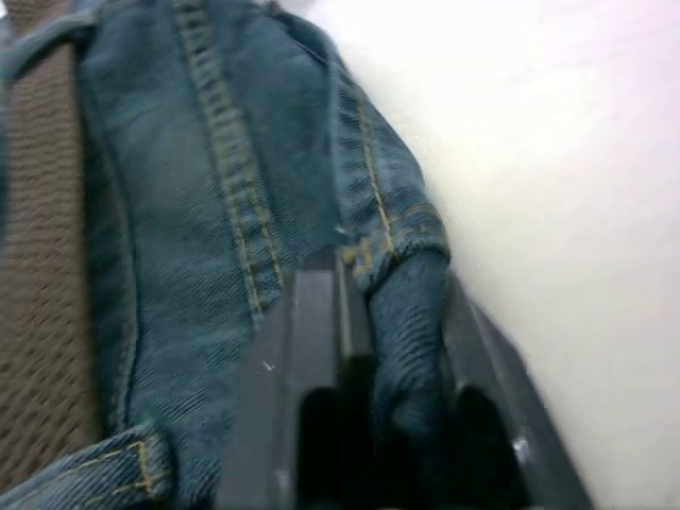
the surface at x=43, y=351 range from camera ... 10.2 cm
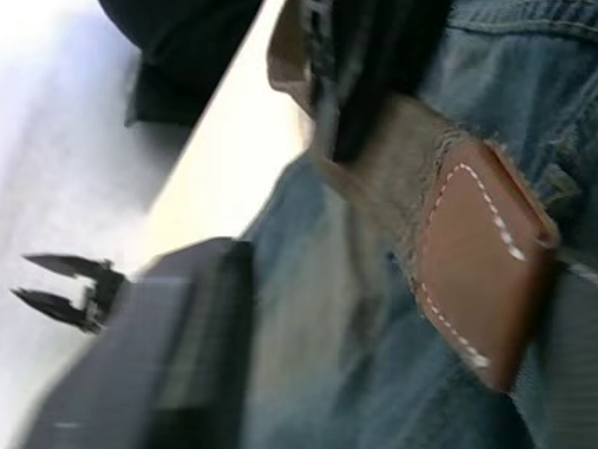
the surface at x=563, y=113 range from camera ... 20.1 cm
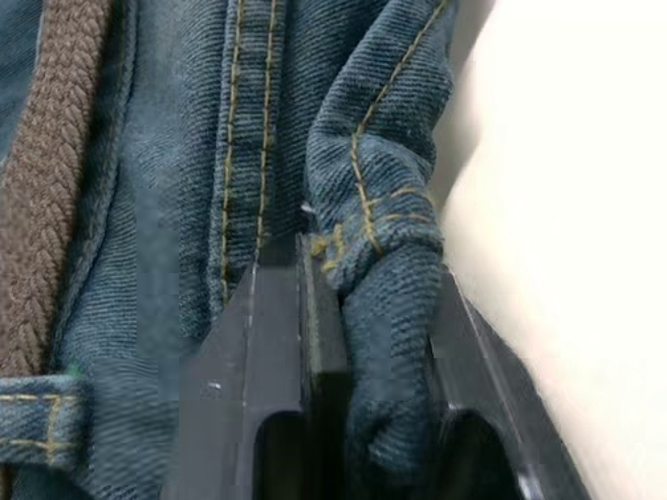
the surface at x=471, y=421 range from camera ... 5.8 cm
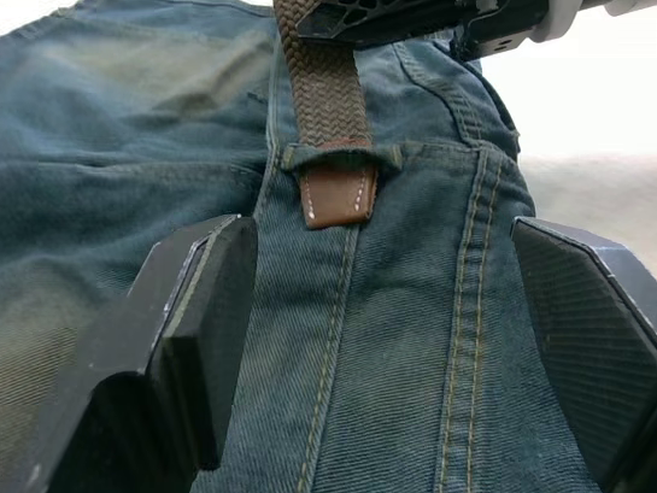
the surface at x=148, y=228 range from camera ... 21.1 cm
